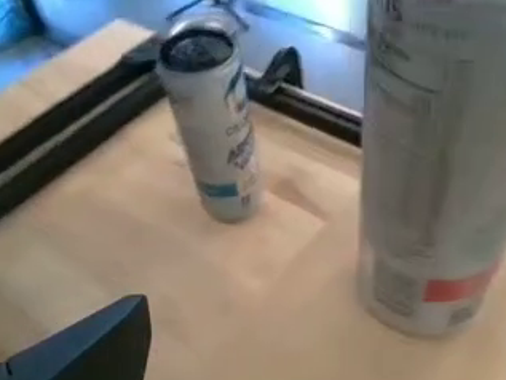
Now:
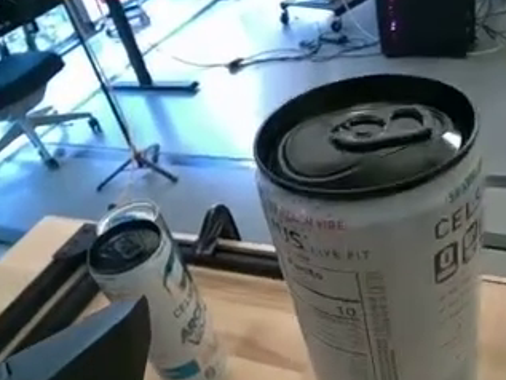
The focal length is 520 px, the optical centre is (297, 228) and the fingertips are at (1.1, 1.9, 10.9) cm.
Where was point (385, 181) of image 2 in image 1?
out of view
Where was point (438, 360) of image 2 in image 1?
[492, 182]
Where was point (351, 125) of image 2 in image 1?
out of view
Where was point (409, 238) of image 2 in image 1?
out of view
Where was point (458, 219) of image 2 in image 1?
out of view
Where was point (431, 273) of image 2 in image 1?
out of view
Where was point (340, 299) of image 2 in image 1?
[419, 87]
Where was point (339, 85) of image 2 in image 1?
out of view
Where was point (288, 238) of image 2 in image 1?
[388, 8]
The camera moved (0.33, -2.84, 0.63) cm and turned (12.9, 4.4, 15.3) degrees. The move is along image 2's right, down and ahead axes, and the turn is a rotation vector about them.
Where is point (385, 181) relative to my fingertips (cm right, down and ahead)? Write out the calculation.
In image 1: out of view, so can't triangulate
Depth by eye ~ 11.1 cm
Right of the camera = (x - centre x) * depth / focal length = (385 - 297) * 11.1 / 520 = 1.9 cm
Down from the camera = (y - centre y) * depth / focal length = (181 - 228) * 11.1 / 520 = -1.0 cm
From the fingertips = (right, down, depth) - fingertips = (1.9, -1.0, 11.1) - (1.1, 1.9, 10.9) = (0.8, -2.9, 0.2) cm
Between the fingers? no
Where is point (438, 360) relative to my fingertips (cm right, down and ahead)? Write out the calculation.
In image 1: (492, 182)
Lens distortion: small
Without the rotation = (492, 182) rotated by (-12.9, -4.4, -15.3) degrees = (444, 255)
Parallax in y = 255 - 360 = -105 px
Pixels from centre = 255 - 228 = 27 px
Depth = (focal length * move down - pixels from centre * move ahead) / parallax = (520 * (-2.84) - 27 * 0.63) / (-105) = (-1476.8 - 17.01) / (-105) = -1493.81 / (-105) = 14.2 cm
Right of the camera = (x - centre x) * depth / focal length = (438 - 297) * 14.2 / 520 = 3.9 cm
Down from the camera = (y - centre y) * depth / focal length = (360 - 228) * 14.2 / 520 = 3.6 cm
From the fingertips = (right, down, depth) - fingertips = (3.9, 3.6, 14.2) - (1.1, 1.9, 10.9) = (2.8, 1.7, 3.3) cm
Between the fingers? no
